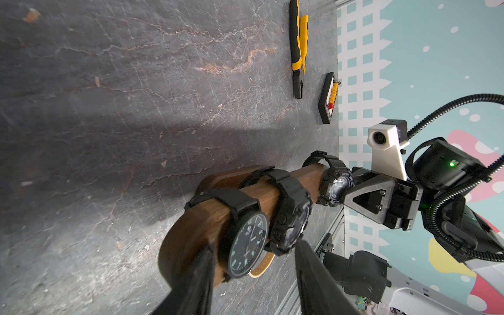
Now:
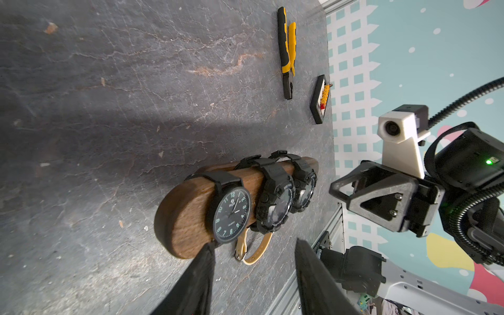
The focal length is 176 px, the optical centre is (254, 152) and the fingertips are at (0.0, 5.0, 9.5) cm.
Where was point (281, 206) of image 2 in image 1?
[298, 227]
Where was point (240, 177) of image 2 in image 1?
[256, 198]
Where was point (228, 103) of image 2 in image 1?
[237, 104]
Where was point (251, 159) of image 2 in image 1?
[264, 171]
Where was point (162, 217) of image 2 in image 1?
[169, 254]
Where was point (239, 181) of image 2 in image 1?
[256, 203]
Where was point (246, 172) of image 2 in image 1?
[261, 190]
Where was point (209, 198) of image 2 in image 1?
[223, 228]
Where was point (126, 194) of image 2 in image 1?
[125, 212]
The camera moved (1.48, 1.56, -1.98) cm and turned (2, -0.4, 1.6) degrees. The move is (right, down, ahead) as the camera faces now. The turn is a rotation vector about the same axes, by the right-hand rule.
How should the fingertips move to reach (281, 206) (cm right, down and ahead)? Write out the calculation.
In image 1: (298, 227)
Lens distortion: small
Without the rotation = (298, 227) rotated by (-2, 0.4, -1.6) degrees = (302, 233)
Shift in y = 233 − 206 = 27 px
Pixels from centre = 233 − 152 = 81 px
Depth = (focal length × move down − pixels from centre × move ahead) / shift = (176 × 1.56 − 81 × (-1.98)) / 27 = (274.56 − (-160.38)) / 27 = 434.94 / 27 = 16.1 cm
Right of the camera ≈ 2.5 cm
Down from the camera ≈ 4.6 cm
Offset = (right, down, depth) − fingertips = (2.5, 4.6, 16.1) − (0.0, 5.0, 9.5) = (2.5, -0.4, 6.6) cm
Between the fingers? no
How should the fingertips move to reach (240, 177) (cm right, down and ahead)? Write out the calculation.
In image 1: (256, 198)
Lens distortion: small
Without the rotation = (256, 198) rotated by (-2, 0.4, -1.6) degrees = (259, 205)
Shift in y = 205 − 177 = 28 px
Pixels from centre = 205 − 152 = 53 px
Depth = (focal length × move down − pixels from centre × move ahead) / shift = (176 × 1.56 − 53 × (-1.98)) / 28 = (274.56 − (-104.94)) / 28 = 379.5 / 28 = 13.6 cm
Right of the camera = (x − centre x) × depth / focal length = (240 − 254) × 13.6 / 176 = -1.1 cm
Down from the camera = (y − centre y) × depth / focal length = (177 − 152) × 13.6 / 176 = 1.9 cm
Offset = (right, down, depth) − fingertips = (-1.1, 1.9, 13.6) − (0.0, 5.0, 9.5) = (-1.1, -3.1, 4.1) cm
Between the fingers? no
